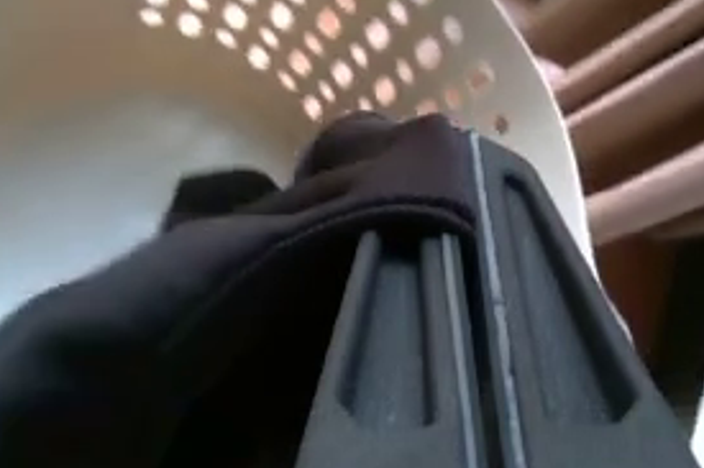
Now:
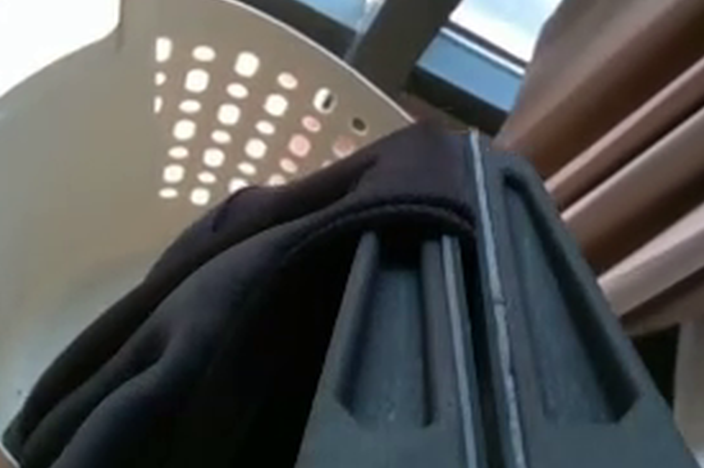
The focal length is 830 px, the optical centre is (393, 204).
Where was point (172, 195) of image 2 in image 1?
[156, 21]
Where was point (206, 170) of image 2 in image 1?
out of view
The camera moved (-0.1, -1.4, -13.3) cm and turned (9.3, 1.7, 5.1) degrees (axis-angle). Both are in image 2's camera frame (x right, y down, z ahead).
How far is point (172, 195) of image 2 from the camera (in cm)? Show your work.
Match in image 1: (156, 21)
Lens distortion: small
Corrected for the turn = (156, 21) rotated by (-9.3, -1.7, -5.1) degrees = (125, 180)
Disparity in x = 125 - 172 = -47 px
Pixels from centre = 125 - 393 = -268 px
Depth = (focal length * move right - pixels from centre * move ahead) / disparity = (830 * (-0.1) - (-268) * (-13.3)) / (-47) = (-83 - 3564.4) / (-47) = -3647.4 / (-47) = 77.6 cm
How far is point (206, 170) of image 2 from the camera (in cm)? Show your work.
Match in image 1: out of view, so can't triangulate
Estimated depth ~ 75.9 cm
